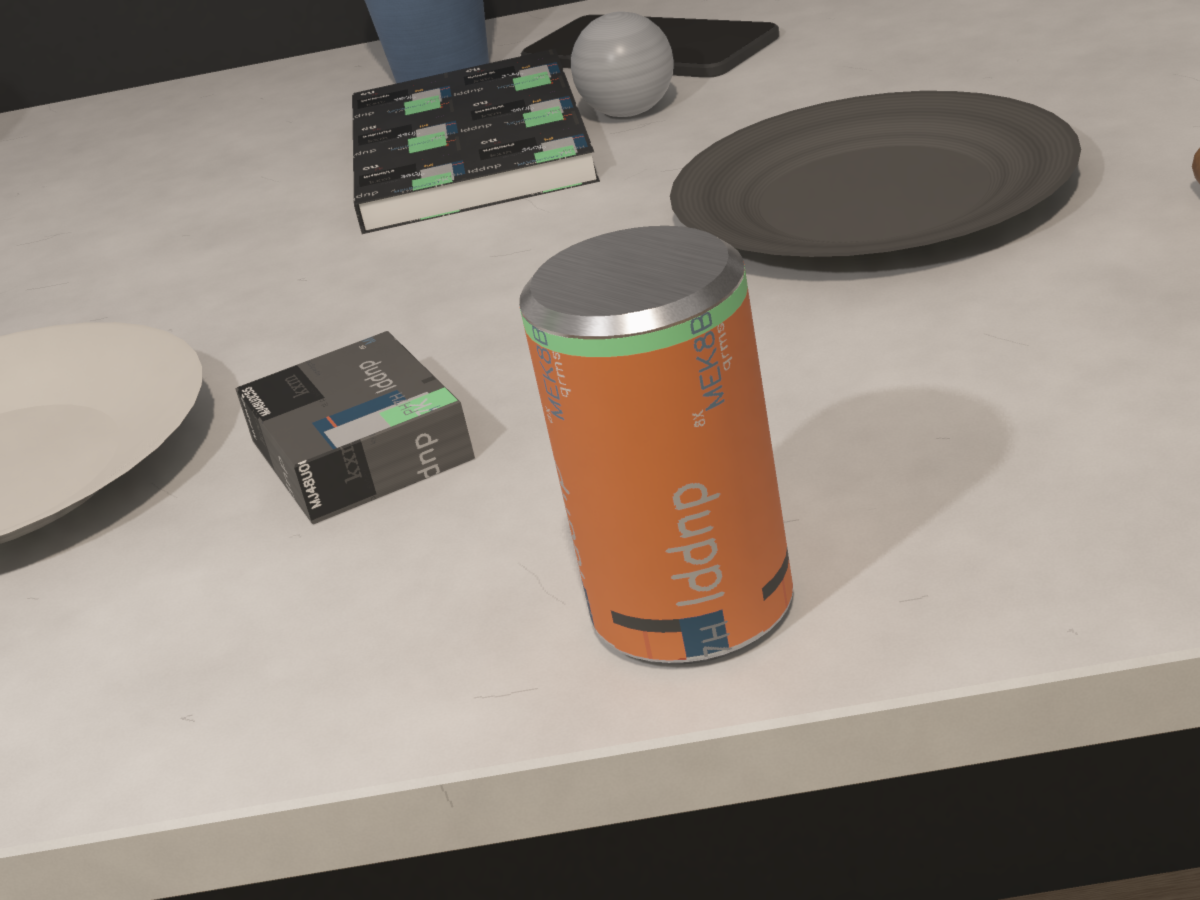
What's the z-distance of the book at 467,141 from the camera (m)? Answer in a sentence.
The book at 467,141 sits 0.922 meters from the camera.
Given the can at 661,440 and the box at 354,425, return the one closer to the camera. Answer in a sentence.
From the camera's viewpoint, the closer of the can at 661,440 and the box at 354,425 is the can.
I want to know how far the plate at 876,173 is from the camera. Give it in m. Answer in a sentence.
The camera is separated from the plate at 876,173 by 0.819 meters.
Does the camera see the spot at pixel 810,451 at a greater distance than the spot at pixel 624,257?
Yes
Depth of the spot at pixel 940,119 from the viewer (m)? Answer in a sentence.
The z-distance from the camera to the spot at pixel 940,119 is 0.844 meters.
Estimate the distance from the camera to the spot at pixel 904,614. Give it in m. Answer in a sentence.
Relative to the camera, the spot at pixel 904,614 sits at a depth of 0.533 meters.
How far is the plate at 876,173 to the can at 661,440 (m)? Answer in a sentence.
Between the plate at 876,173 and the can at 661,440, the distance is 0.376 meters.
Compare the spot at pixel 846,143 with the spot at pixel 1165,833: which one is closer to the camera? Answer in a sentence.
Of the spot at pixel 846,143 and the spot at pixel 1165,833, the one in front from the camera's view is the spot at pixel 846,143.
